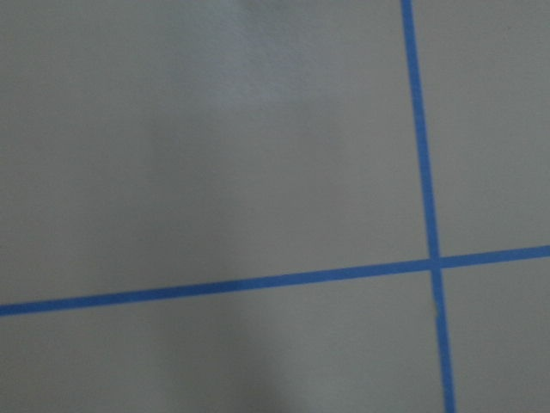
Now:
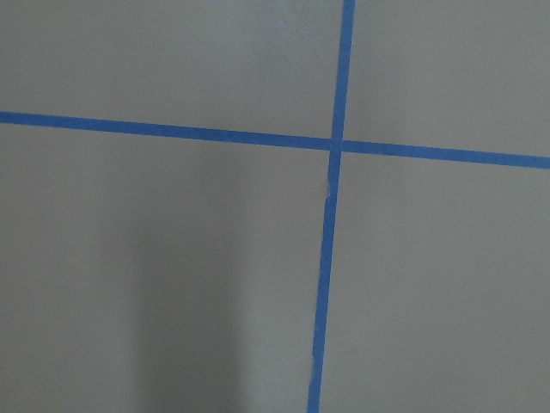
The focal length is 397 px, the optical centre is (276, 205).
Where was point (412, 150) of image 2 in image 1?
[507, 253]
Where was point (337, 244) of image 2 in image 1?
[455, 358]
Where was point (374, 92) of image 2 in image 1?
[459, 205]
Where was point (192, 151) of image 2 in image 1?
[298, 296]
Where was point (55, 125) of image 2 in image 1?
[161, 297]
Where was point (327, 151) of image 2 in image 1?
[428, 271]
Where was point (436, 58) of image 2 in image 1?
[510, 162]
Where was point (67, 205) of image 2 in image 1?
[187, 373]
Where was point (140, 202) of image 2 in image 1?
[258, 356]
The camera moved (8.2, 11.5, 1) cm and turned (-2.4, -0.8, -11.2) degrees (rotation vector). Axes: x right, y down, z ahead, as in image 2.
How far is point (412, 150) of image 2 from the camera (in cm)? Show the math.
Match in image 1: (507, 253)
Lens distortion: small
Corrected for the turn = (507, 253) rotated by (2.4, 0.8, 11.2) degrees = (501, 281)
Shift in y = 281 - 150 = 131 px
Pixels from centre = 281 - 205 = 76 px
Depth = (focal length * move down - pixels from centre * move ahead) / shift = (397 * 11.5 - 76 * 1) / 131 = (4565.5 - 76) / 131 = 4489.5 / 131 = 34.3 cm
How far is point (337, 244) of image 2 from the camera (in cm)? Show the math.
Match in image 1: (455, 358)
Lens distortion: small
Corrected for the turn = (455, 358) rotated by (2.4, 0.8, 11.2) degrees = (427, 372)
Shift in y = 372 - 244 = 128 px
Pixels from centre = 372 - 205 = 167 px
Depth = (focal length * move down - pixels from centre * move ahead) / shift = (397 * 11.5 - 167 * 1) / 128 = (4565.5 - 167) / 128 = 4398.5 / 128 = 34.4 cm
